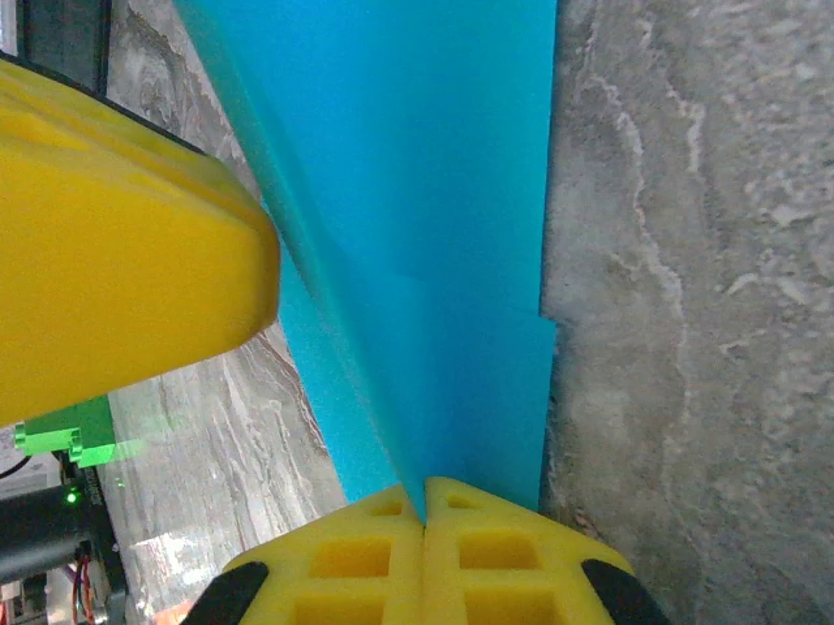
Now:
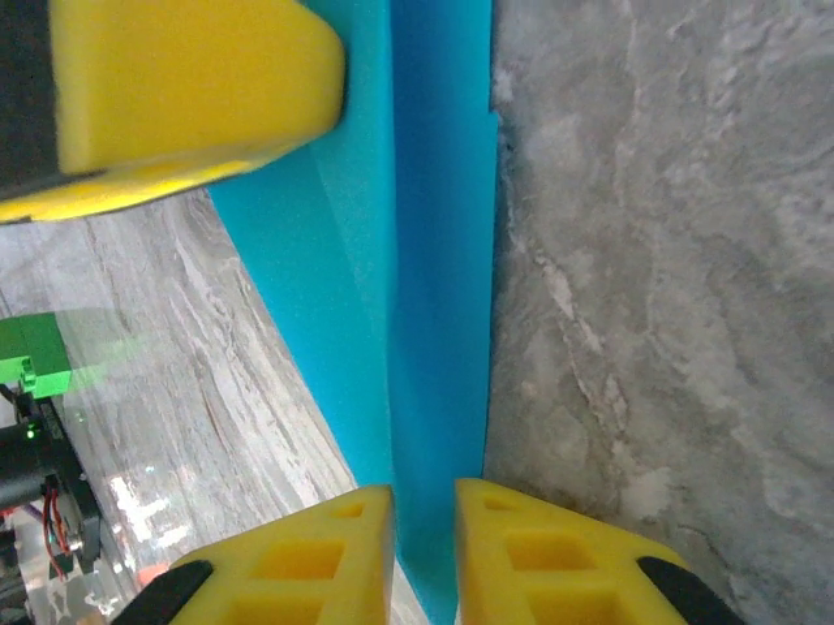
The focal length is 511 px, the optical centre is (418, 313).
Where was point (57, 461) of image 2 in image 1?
[93, 529]
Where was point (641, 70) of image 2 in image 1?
[692, 375]
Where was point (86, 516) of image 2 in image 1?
[113, 590]
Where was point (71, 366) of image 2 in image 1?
[115, 440]
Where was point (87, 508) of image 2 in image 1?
[115, 582]
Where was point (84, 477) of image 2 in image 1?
[116, 548]
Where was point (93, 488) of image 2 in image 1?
[123, 560]
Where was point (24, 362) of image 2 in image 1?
[73, 433]
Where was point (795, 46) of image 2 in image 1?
out of view
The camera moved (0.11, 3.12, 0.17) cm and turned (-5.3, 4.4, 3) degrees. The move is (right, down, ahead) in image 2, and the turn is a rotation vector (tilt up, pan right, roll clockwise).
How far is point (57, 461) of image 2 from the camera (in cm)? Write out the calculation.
Same point in image 1: (93, 529)
Lens distortion: small
With the camera's turn undone = (93, 529) rotated by (5.3, -4.4, -3) degrees = (59, 503)
Parallax in y = 503 - 461 = 42 px
Pixels from centre = 503 - 313 = 190 px
Depth = (focal length · move down - pixels from centre · move ahead) / parallax = (511 · 3.12 - 190 · 0.17) / 42 = (1594.32 - 32.3) / 42 = 1562.02 / 42 = 37.2 cm
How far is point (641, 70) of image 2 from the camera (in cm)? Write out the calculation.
Same point in image 1: (692, 375)
Lens distortion: small
With the camera's turn undone = (692, 375) rotated by (5.3, -4.4, -3) degrees = (644, 313)
Parallax in y = 313 - 70 = 243 px
Pixels from centre = 313 - 313 = 0 px
Depth = (focal length · move down - pixels from centre · move ahead) / parallax = (511 · 3.12 - 0 · 0.17) / 243 = (1594.32 - 0) / 243 = 1594.32 / 243 = 6.6 cm
